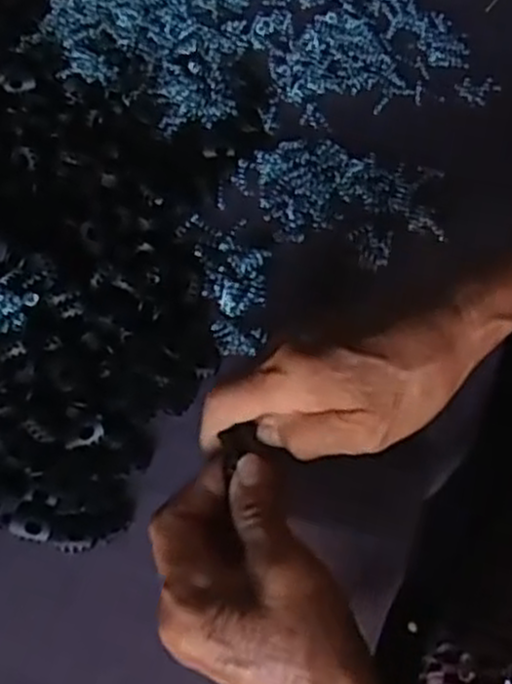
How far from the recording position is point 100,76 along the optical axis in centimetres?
51.8

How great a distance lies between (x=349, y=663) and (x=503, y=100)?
1.246 feet

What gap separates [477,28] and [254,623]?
451 mm

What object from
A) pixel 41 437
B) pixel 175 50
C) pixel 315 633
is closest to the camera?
pixel 315 633

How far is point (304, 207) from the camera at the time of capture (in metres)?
0.492

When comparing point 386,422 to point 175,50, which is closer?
point 386,422

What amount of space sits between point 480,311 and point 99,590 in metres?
0.228

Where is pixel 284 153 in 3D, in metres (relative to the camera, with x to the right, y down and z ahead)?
(0.019, -0.127, 0.505)

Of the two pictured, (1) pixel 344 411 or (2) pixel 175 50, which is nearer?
(1) pixel 344 411

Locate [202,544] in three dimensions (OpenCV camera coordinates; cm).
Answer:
(-2.1, 7.8, 34.1)

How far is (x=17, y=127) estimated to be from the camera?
492 millimetres

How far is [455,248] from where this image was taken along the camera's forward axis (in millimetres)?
472

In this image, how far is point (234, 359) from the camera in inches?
17.86

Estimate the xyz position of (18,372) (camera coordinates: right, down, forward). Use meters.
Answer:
(-0.124, 0.012, 0.425)

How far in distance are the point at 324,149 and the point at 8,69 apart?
0.741 ft

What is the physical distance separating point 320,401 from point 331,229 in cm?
18.0

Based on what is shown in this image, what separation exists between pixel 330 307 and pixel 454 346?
0.474ft

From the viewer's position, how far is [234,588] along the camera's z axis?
32.6 cm

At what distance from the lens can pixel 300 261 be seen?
47.8 centimetres

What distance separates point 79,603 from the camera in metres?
0.410

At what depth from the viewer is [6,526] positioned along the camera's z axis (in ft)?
1.383

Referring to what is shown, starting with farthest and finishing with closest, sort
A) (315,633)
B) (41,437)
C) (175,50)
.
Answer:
(175,50) > (41,437) > (315,633)

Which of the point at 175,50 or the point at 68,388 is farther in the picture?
the point at 175,50
